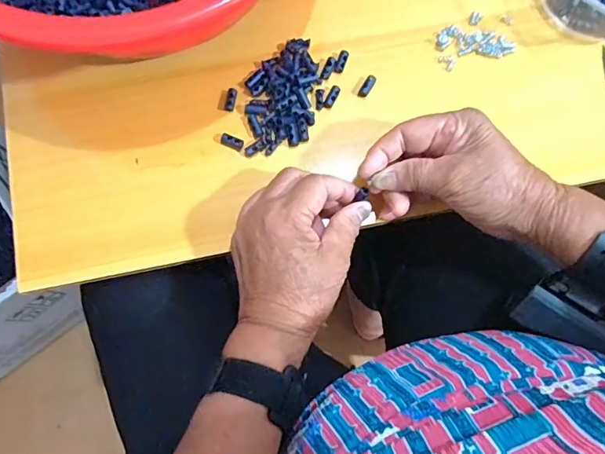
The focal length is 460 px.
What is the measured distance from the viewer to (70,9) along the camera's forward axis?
348mm

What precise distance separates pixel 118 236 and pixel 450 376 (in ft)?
0.861

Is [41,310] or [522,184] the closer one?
[522,184]

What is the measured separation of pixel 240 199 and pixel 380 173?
4.44 inches

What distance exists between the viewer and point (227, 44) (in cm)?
39.2

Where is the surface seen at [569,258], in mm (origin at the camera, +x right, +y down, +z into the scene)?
(168, 20, 295)

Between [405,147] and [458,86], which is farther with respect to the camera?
[458,86]

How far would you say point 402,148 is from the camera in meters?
0.327

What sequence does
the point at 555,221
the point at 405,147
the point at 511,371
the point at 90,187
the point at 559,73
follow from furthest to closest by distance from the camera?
the point at 559,73 > the point at 90,187 > the point at 405,147 > the point at 555,221 > the point at 511,371

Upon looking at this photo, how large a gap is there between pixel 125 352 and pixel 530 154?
15.30 inches

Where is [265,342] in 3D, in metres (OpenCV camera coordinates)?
(-0.024, 0.074, 0.290)

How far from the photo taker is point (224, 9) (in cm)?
31.9

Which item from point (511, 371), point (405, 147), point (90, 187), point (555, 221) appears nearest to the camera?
point (511, 371)

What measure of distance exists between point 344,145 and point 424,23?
0.433ft

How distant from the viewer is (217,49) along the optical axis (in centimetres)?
39.2

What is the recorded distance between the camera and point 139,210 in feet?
1.186

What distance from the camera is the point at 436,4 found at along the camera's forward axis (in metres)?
0.405

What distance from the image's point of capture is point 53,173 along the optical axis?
36.5 centimetres

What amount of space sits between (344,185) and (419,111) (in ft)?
0.365

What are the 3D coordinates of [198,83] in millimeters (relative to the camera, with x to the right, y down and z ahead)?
(-89, -122, 385)

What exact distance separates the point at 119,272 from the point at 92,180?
80 mm

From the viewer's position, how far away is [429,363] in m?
0.293

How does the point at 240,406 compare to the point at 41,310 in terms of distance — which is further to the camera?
the point at 41,310
